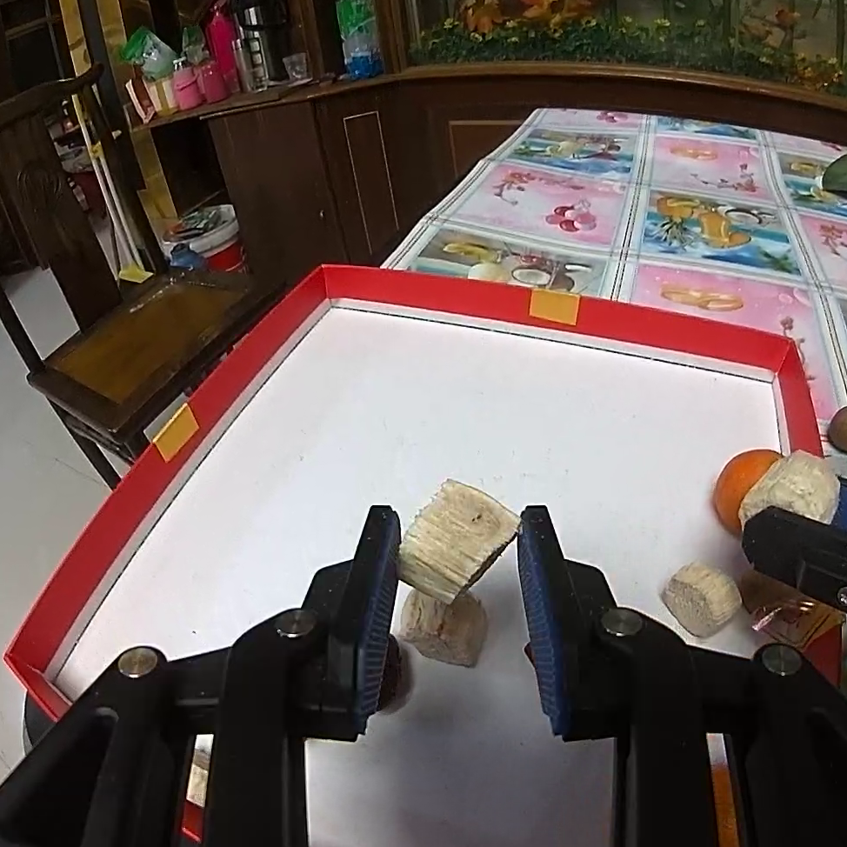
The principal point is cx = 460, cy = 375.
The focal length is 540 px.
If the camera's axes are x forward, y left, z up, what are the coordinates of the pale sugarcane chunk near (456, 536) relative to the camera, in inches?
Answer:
(4.2, 0.0, -1.3)
